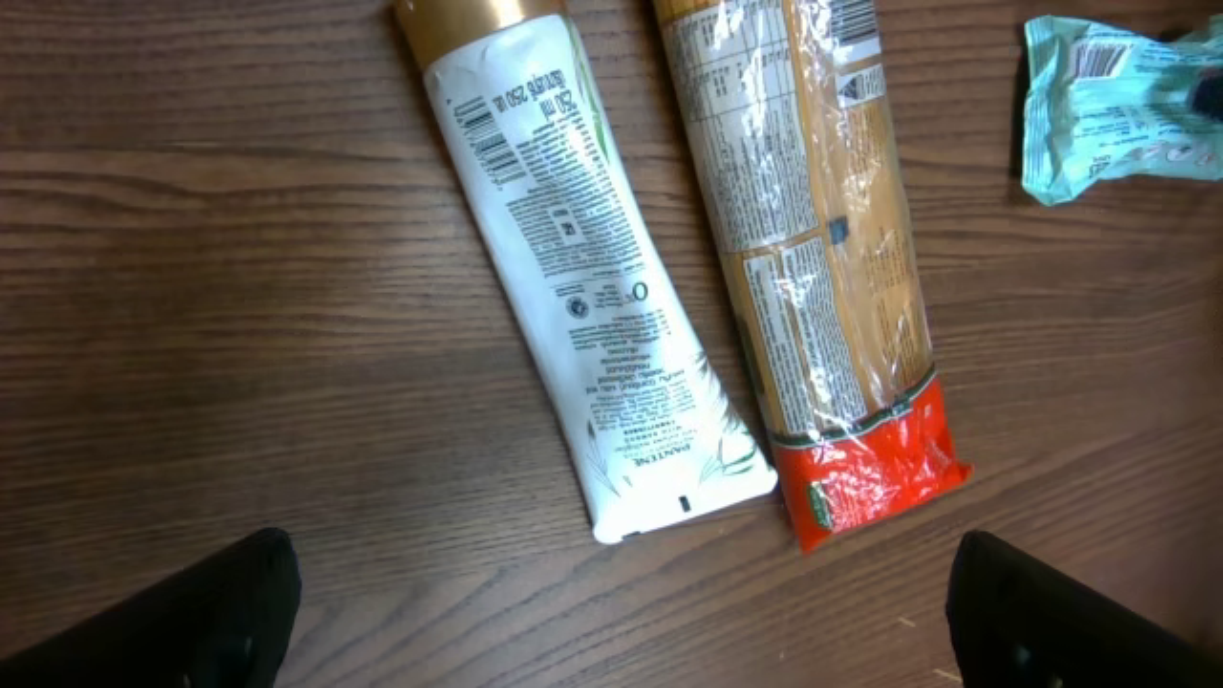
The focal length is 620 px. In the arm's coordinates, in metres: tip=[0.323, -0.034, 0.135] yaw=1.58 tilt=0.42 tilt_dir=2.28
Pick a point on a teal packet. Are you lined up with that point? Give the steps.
Teal packet: at (1115, 127)
Going straight down, the gripper lands at: (484, 364)
Offset right in the picture ≈ 0.282 m
Offset up in the picture ≈ 0.097 m
Picture right, in the arm's axes = (cos(yaw), sin(yaw)) = (cos(1.58), sin(1.58)) = (-0.009, 1.000)
Picture up, in the arm's axes = (-sin(yaw), cos(yaw)) = (-1.000, -0.009)
Move = offset right × picture right + offset up × picture up = 0.282 × (-0.009, 1.000) + 0.097 × (-1.000, -0.009) = (-0.100, 0.281) m
New position = tip + move = (0.323, -0.034) + (-0.100, 0.281) = (0.223, 0.247) m
Length of the move = √((-0.100)² + 0.281²) = 0.298 m
Lined up (within 0.02 m)? 0.298 ≥ 0.02, so no
